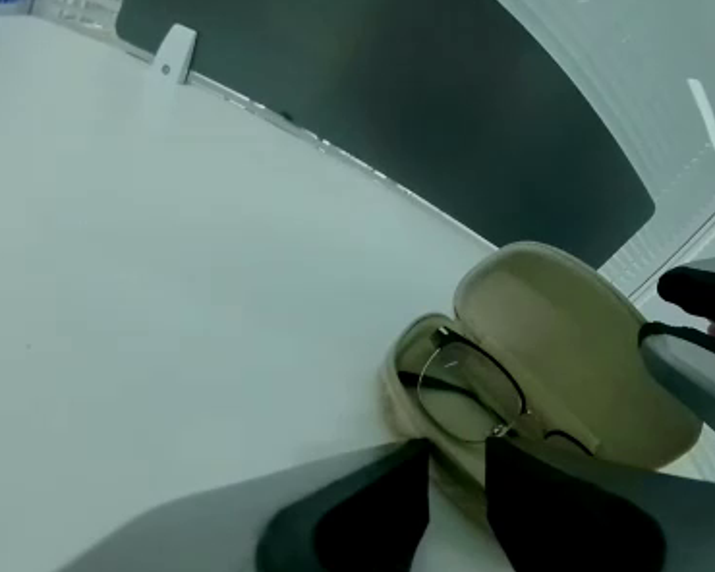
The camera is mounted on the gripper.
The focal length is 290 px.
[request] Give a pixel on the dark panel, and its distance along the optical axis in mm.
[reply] <383, 64>, 272 millimeters
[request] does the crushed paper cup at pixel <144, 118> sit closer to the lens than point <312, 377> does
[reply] No crushed paper cup in view, so I can't say.
